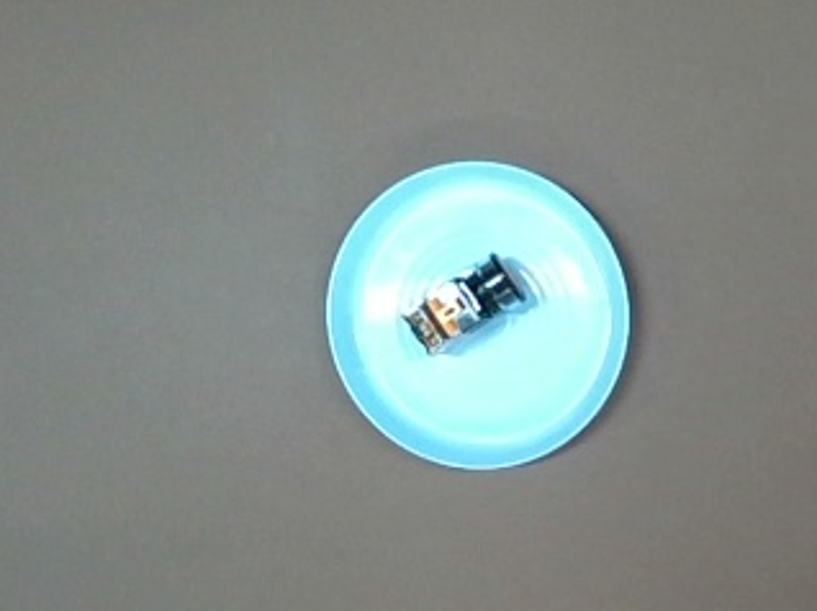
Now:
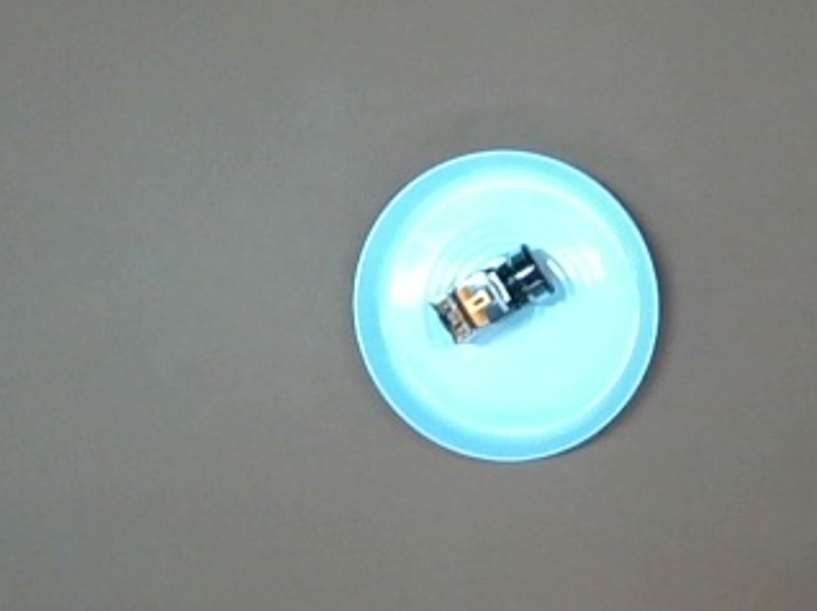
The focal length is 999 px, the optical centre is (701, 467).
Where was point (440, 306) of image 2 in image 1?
[412, 318]
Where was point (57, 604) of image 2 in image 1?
out of view
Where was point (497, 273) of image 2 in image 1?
[466, 283]
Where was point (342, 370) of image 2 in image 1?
[320, 386]
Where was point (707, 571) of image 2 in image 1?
[690, 571]
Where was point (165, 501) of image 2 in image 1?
[150, 523]
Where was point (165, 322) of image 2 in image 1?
[143, 345]
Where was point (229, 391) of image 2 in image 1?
[209, 411]
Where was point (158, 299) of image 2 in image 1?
[135, 322]
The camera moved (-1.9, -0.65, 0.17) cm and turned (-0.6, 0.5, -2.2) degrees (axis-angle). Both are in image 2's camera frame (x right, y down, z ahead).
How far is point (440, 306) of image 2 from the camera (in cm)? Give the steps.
In image 1: (412, 318)
Lens distortion: small
With the camera's turn undone = (412, 318) rotated by (0.6, -0.5, 2.2) degrees = (408, 296)
Disparity in x = 408 - 440 = -32 px
Pixels from centre = 408 - 701 = -293 px
Depth = (focal length × move right - pixels from centre × move ahead) / disparity = (999 × (-1.9) - (-293) × 0.17) / (-32) = (-1898.1 - (-49.81)) / (-32) = -1848.29 / (-32) = 57.8 cm
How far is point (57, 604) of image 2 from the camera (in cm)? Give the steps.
In image 1: out of view, so can't triangulate
Estimated depth ≈ 65.0 cm
